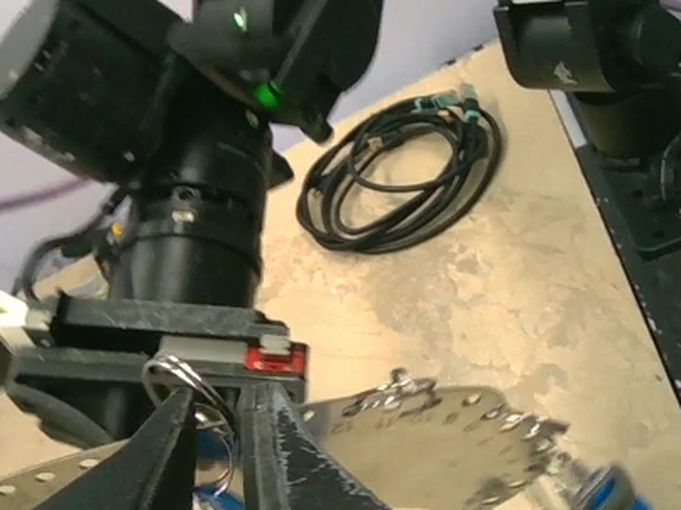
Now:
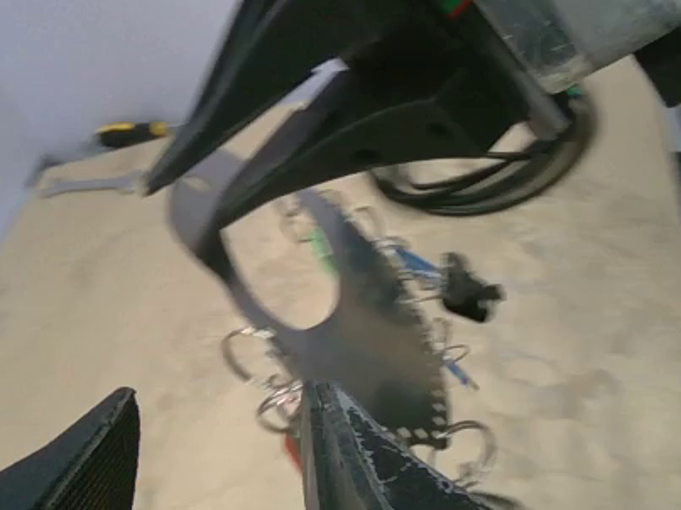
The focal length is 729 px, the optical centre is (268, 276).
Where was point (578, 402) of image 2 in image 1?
[533, 399]
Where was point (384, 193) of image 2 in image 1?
[323, 245]
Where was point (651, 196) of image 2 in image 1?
[562, 193]
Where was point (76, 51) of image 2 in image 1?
[26, 176]
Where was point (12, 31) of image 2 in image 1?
out of view
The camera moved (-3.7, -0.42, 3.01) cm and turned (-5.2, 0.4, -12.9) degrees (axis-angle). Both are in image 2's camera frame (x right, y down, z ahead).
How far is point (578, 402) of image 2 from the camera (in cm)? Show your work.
In image 1: (533, 399)
Lens distortion: small
With the camera's turn undone = (533, 399) rotated by (5.2, -0.4, 12.9) degrees = (497, 386)
Shift in x = 497 - 578 = -81 px
Pixels from centre = 497 - 268 = 229 px
Depth = (focal length * move right - pixels from centre * move ahead) / shift = (729 * (-3.7) - 229 * 3.01) / (-81) = (-2697.3 - 689.29) / (-81) = -3386.59 / (-81) = 41.8 cm
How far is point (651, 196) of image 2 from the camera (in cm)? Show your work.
In image 1: (562, 193)
Lens distortion: small
With the camera's turn undone = (562, 193) rotated by (5.2, -0.4, 12.9) degrees = (578, 194)
Shift in x = 578 - 651 = -73 px
Pixels from centre = 578 - 268 = 310 px
Depth = (focal length * move right - pixels from centre * move ahead) / shift = (729 * (-3.7) - 310 * 3.01) / (-73) = (-2697.3 - 933.1) / (-73) = -3630.4 / (-73) = 49.7 cm
